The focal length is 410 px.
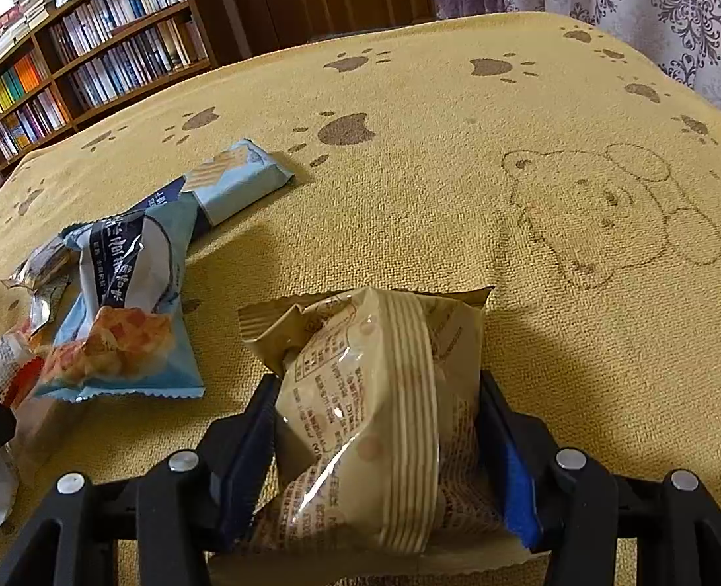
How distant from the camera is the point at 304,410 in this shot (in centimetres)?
9.5

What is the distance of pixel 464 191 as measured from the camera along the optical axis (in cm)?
18.8

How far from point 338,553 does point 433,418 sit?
1.43 inches

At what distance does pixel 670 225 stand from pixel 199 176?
10.04 inches

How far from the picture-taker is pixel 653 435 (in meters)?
0.10

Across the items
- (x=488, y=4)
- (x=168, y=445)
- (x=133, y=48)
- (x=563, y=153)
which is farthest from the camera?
(x=133, y=48)

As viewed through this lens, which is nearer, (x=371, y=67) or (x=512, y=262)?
(x=512, y=262)

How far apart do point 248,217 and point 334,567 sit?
178 millimetres

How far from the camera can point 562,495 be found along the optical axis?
0.07 m

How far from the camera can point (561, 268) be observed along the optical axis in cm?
14.8

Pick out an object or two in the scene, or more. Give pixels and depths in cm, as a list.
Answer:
- tan striped packet [366,423]: 8.0 cm
- yellow paw-print cloth [609,139]: 19.5 cm

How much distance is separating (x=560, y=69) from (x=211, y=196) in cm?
28.0

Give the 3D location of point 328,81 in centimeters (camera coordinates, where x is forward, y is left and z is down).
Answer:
(31.8, 2.9, -18.3)

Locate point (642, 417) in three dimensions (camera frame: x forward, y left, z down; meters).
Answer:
(0.104, -0.090, 0.041)

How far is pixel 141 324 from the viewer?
13.9 cm

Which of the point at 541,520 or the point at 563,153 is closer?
the point at 541,520

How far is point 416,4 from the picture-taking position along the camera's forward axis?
4.152 ft

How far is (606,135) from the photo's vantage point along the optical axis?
197 mm
